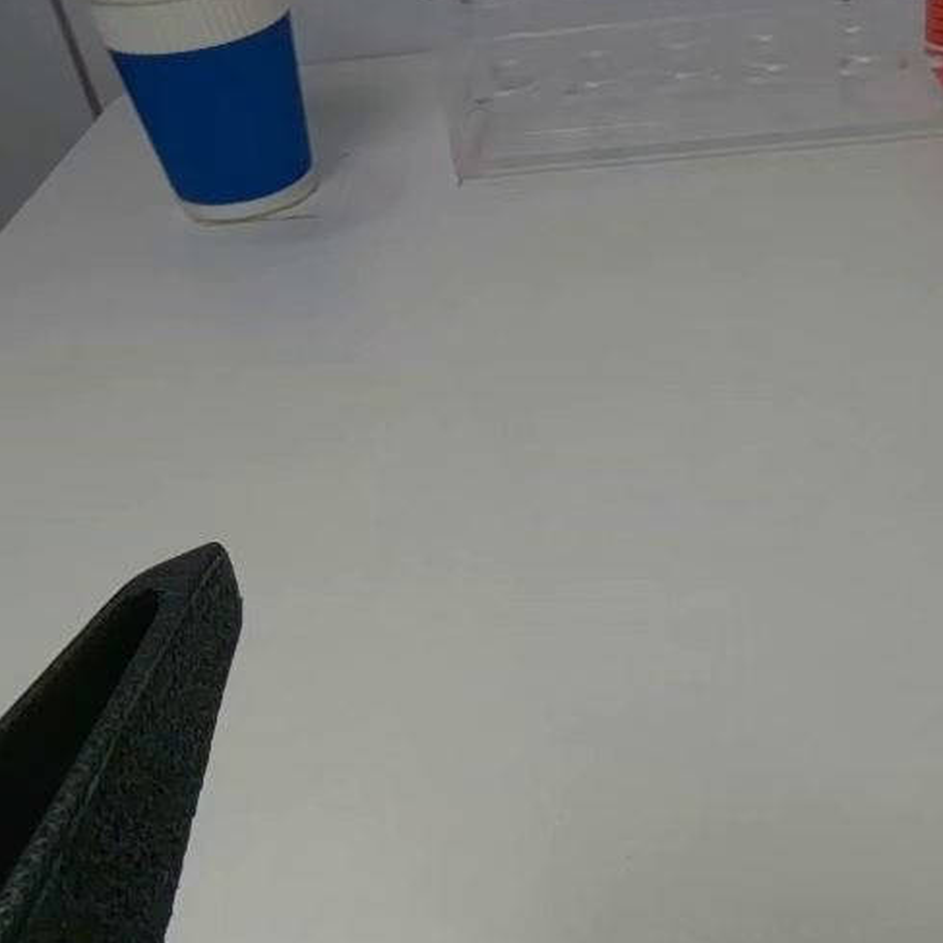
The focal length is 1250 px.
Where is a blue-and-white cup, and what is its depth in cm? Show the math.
Location: (196, 35)
Edges: (132, 97), (297, 61)
Size in the image = √((297 − 132)² + (97 − 61)²) = 169 px
Physical size ≈ 6.5 cm
Distance from the camera = focal length × physical size / size in the image = 1250 × 6.5 / 169 = 48.1 cm
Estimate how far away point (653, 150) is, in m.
0.529
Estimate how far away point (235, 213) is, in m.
0.516
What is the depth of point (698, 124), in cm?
52.9
